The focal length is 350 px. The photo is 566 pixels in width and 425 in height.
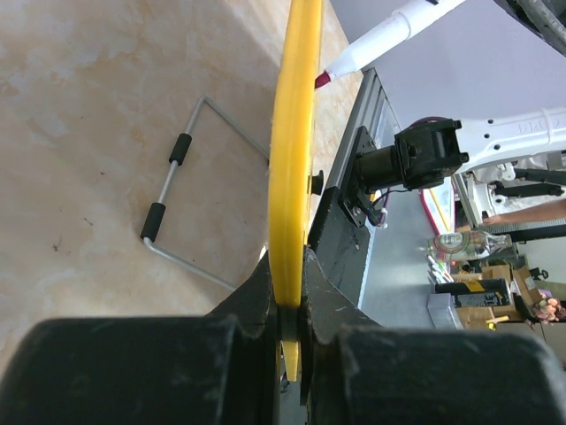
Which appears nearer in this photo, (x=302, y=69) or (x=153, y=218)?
(x=302, y=69)

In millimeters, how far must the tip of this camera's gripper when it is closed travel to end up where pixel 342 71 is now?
77

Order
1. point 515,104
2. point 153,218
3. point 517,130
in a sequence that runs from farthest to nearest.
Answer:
point 515,104, point 517,130, point 153,218

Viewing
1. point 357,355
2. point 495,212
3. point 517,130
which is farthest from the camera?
point 495,212

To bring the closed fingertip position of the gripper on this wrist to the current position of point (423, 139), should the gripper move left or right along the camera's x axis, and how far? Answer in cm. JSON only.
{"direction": "right", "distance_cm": 18.2}

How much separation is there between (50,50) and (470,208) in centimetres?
146.8

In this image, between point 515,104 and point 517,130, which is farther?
point 515,104

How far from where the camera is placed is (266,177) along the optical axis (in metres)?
0.365

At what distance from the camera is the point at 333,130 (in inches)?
20.79

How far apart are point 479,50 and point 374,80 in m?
0.202

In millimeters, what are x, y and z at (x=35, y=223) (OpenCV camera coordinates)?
(-137, 6, 186)

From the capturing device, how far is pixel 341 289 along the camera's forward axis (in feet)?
1.455

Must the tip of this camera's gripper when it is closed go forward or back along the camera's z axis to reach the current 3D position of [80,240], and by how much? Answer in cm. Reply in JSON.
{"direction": "forward", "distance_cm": 5.4}

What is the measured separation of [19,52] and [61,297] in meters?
0.141

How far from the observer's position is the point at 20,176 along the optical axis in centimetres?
18.4

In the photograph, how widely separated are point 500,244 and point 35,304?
0.822 metres

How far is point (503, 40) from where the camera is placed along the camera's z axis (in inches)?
24.87

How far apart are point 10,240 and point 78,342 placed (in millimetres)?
187

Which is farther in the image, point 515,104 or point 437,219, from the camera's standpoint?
point 437,219

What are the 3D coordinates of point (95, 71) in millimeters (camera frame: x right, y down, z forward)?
(-129, -95, 229)

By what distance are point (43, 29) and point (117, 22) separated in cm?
5.6

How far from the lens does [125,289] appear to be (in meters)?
0.220

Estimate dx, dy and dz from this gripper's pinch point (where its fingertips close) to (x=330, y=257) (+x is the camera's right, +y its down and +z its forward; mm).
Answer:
(53, 37, 290)

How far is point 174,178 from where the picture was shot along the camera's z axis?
26.7 centimetres

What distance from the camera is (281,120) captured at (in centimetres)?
5.9

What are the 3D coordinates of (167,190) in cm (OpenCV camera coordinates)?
(-9.0, -1.7, 25.9)

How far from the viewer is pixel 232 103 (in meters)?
0.340
